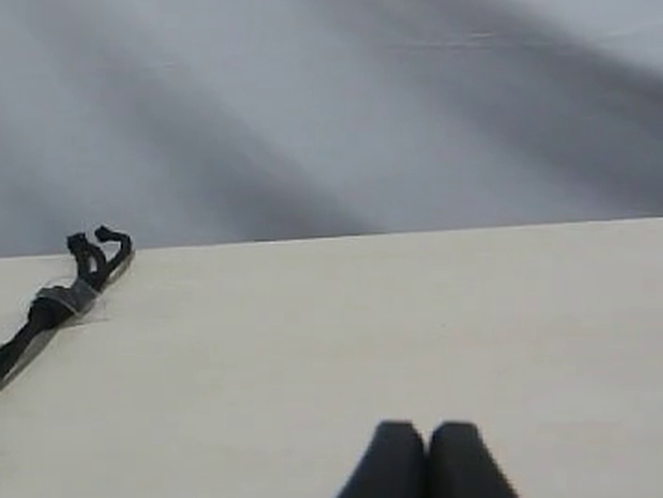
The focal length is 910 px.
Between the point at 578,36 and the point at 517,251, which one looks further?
the point at 578,36

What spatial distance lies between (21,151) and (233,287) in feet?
1.76

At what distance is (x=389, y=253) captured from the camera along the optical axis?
2.216 feet

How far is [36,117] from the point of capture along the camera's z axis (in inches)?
42.09

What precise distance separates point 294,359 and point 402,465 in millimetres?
459

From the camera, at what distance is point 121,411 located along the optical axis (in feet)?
1.74

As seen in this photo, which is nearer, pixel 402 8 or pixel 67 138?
pixel 402 8

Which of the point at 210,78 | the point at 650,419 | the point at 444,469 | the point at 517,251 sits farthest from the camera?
the point at 210,78

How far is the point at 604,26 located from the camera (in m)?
0.88

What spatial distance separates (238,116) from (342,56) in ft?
0.45

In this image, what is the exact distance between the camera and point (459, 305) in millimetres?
588

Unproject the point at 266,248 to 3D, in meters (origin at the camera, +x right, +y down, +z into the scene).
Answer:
(-0.050, -0.001, 0.717)

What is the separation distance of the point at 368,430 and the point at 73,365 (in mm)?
211

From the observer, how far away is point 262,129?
101.7cm

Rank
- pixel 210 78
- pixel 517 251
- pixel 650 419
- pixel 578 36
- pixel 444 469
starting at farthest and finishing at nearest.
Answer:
pixel 210 78 > pixel 578 36 > pixel 517 251 > pixel 650 419 > pixel 444 469

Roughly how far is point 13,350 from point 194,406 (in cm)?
14.2

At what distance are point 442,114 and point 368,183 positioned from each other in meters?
0.11

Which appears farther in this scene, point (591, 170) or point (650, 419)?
point (591, 170)

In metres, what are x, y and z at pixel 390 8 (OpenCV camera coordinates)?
(0.061, -0.244, 0.932)

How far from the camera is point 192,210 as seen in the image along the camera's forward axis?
1.08 metres

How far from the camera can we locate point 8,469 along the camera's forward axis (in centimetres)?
49.8

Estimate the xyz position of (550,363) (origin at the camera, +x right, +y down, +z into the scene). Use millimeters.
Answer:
(124, 65, 512)

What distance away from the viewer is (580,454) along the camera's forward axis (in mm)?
437
